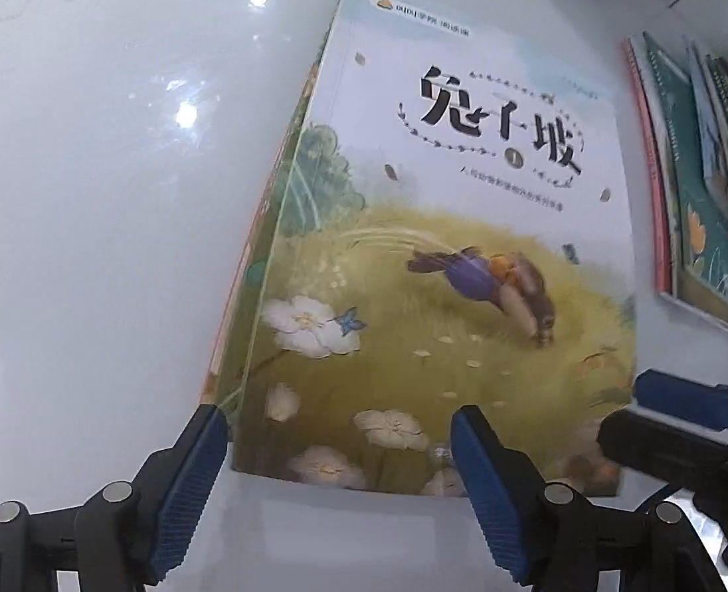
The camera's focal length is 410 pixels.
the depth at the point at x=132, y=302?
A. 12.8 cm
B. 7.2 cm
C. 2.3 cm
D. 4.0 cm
A
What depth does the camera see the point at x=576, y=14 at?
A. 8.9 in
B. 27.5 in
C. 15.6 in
A
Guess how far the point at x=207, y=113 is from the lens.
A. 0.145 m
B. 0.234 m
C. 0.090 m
A
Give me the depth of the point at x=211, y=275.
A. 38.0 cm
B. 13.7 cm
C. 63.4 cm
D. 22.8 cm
B
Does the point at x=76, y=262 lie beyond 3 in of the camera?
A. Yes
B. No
A
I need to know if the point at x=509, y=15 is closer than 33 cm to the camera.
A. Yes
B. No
A
